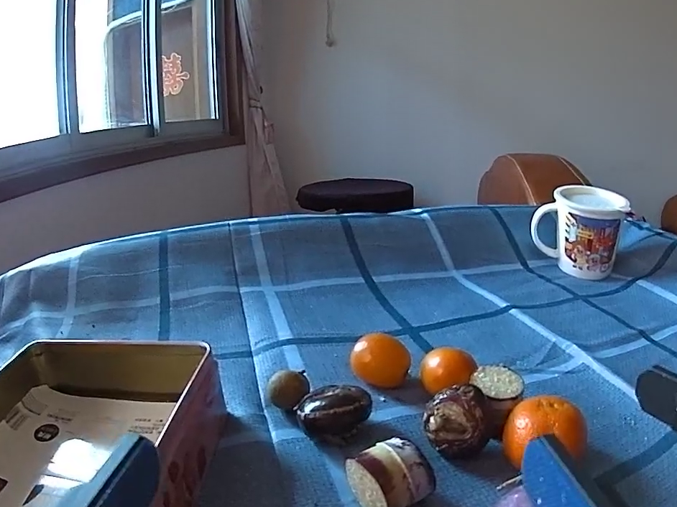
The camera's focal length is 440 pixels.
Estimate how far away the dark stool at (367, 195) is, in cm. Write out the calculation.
Actual size ≈ 57.6 cm
Opposite edges: (297, 195), (413, 195)
Size in pixels = 413 − 297 = 116 px
Depth = focal length × actual size ÷ size in pixels = 440 × 57.6 ÷ 116 = 218.5 cm
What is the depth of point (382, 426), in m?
0.25
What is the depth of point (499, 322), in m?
0.37
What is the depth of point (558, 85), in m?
2.02
